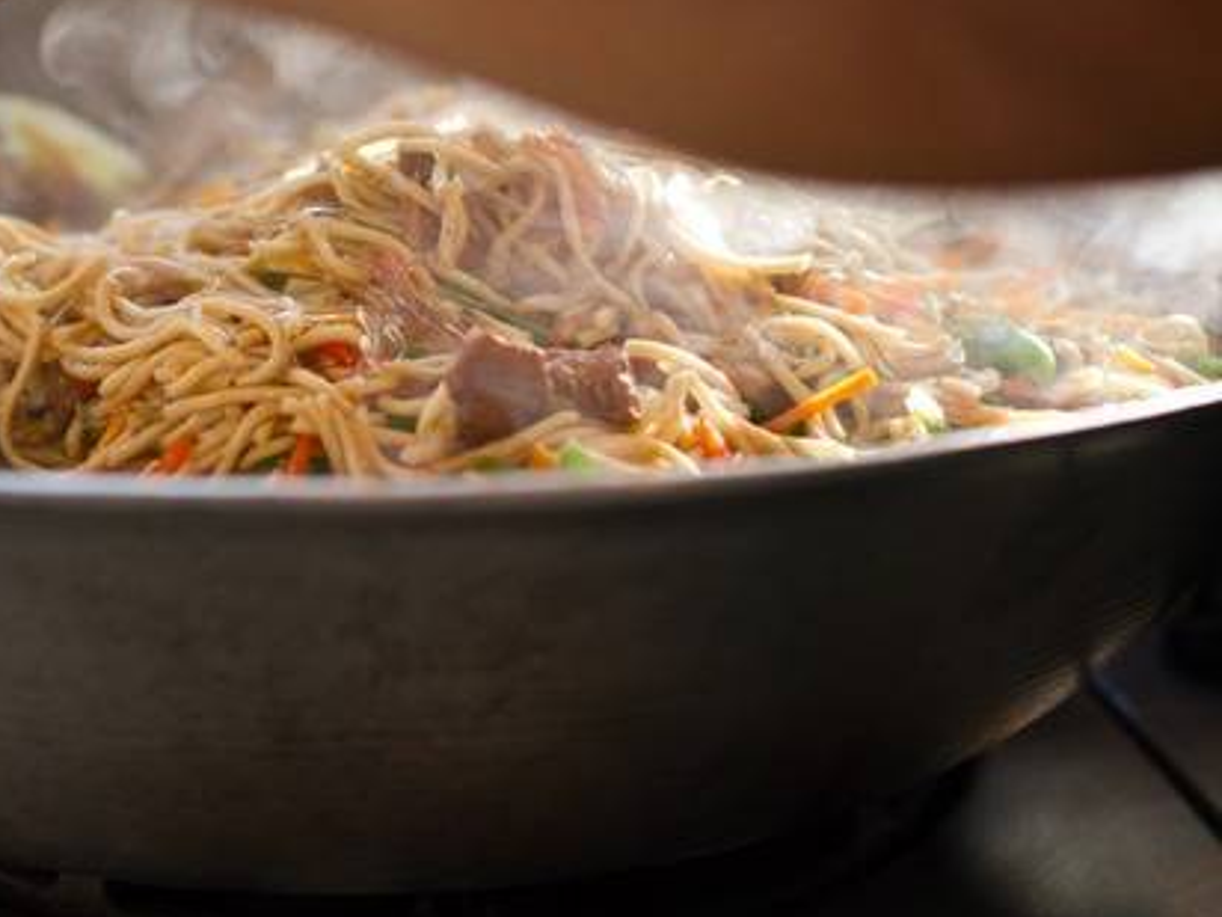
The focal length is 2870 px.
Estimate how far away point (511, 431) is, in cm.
65.6
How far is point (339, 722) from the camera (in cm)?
55.7
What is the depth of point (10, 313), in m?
0.739
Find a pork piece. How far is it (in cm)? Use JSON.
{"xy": [535, 387], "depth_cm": 65.4}
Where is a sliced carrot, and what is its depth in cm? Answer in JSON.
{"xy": [826, 402], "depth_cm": 68.7}
